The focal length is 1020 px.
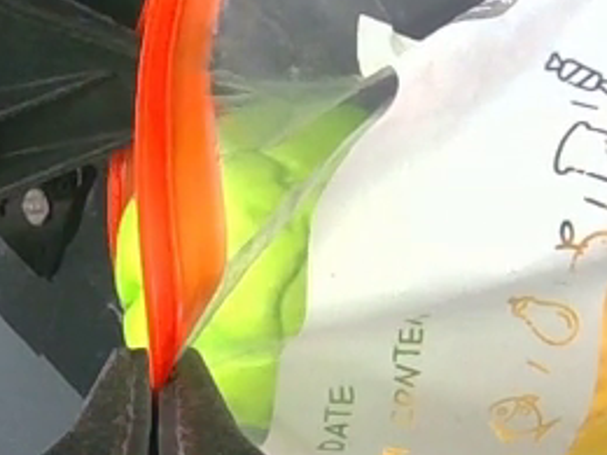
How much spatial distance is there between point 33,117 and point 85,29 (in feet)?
0.103

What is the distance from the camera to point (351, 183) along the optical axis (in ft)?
0.562

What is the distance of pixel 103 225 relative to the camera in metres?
0.494

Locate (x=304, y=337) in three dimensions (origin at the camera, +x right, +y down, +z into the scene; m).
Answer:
(0.000, 0.018, 0.166)

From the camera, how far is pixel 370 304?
171 mm

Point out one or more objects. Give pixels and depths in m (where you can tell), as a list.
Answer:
- zipper (187, 85): 0.150 m
- zip-top bag (486, 201)

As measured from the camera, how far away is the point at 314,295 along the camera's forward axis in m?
0.168

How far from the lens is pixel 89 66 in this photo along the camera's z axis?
25.9 cm

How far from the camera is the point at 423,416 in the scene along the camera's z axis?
0.176 metres

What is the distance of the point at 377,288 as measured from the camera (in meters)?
0.172

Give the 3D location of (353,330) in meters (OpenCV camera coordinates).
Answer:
(0.008, 0.017, 0.170)

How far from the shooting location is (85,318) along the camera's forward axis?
506 millimetres
